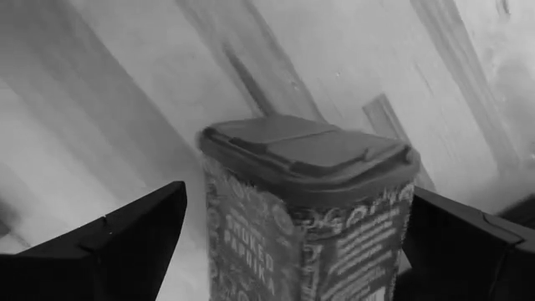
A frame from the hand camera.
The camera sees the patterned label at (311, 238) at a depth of 2.4 inches.
